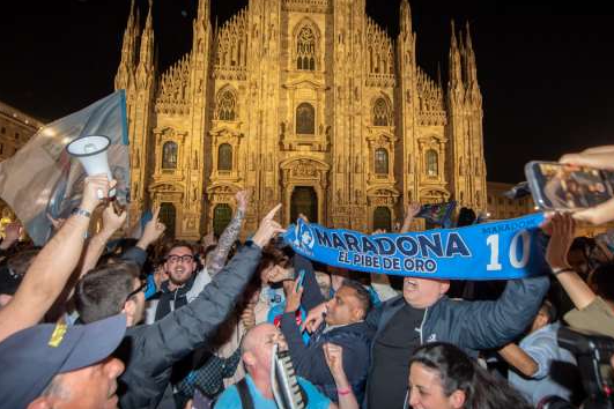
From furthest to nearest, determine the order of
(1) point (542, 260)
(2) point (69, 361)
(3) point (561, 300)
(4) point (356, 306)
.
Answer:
(3) point (561, 300) > (4) point (356, 306) > (1) point (542, 260) > (2) point (69, 361)

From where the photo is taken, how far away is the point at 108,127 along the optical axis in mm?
4410

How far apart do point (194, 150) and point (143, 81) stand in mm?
5332

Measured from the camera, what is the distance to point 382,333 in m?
2.98

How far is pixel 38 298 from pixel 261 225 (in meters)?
1.50

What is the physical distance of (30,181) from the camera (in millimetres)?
3882

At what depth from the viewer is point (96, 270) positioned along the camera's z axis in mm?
2632

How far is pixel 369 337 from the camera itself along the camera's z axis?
3.07 meters

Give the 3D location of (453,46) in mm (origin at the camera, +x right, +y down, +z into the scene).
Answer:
(10349, -11171, 26703)

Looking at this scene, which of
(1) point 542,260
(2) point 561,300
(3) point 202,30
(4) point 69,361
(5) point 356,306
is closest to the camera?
(4) point 69,361

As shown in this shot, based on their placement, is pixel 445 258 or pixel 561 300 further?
pixel 561 300

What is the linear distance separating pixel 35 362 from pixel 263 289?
4.51 metres

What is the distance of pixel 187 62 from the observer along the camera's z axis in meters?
24.8

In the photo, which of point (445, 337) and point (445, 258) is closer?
point (445, 337)

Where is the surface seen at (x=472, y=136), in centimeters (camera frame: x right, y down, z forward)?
(1112, -460, 2566)

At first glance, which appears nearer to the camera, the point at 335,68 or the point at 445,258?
the point at 445,258

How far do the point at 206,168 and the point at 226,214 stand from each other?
10.4ft

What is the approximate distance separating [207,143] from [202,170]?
1.92 m

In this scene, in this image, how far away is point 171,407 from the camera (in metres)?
2.91

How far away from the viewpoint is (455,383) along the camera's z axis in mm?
2033

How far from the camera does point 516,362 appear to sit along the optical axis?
103 inches

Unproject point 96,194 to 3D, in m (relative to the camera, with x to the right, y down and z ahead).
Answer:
(-1.16, -0.06, 2.13)

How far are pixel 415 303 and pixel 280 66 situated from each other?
24414 millimetres
